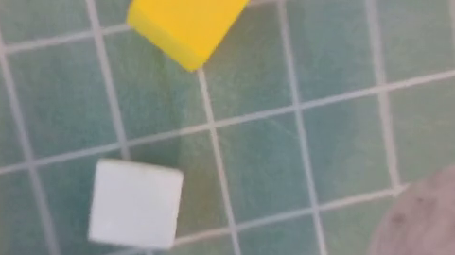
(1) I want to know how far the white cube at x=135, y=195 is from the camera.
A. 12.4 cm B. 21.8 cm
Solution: B
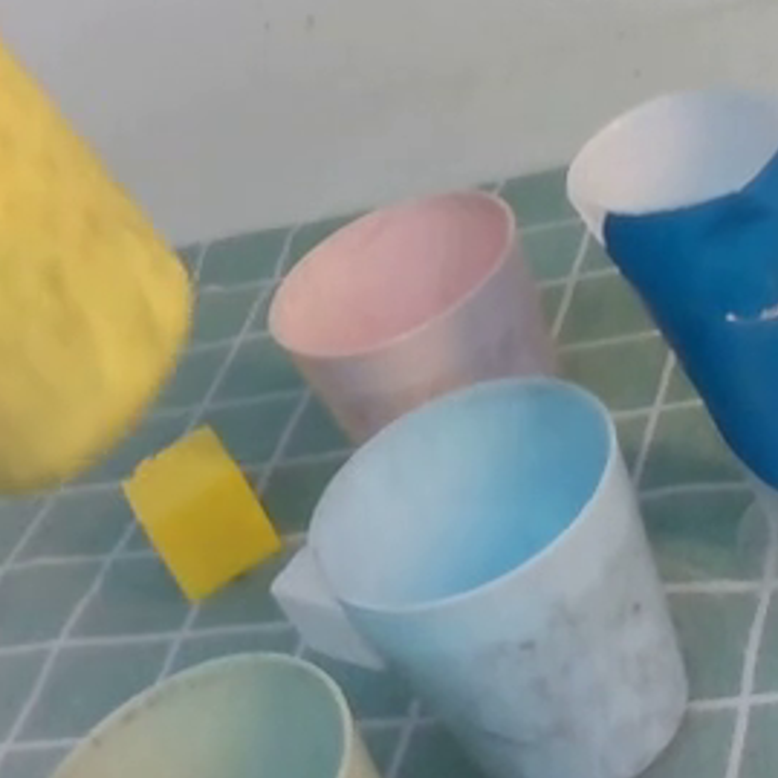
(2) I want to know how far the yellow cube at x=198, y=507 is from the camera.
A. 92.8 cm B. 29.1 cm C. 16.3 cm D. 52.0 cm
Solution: D
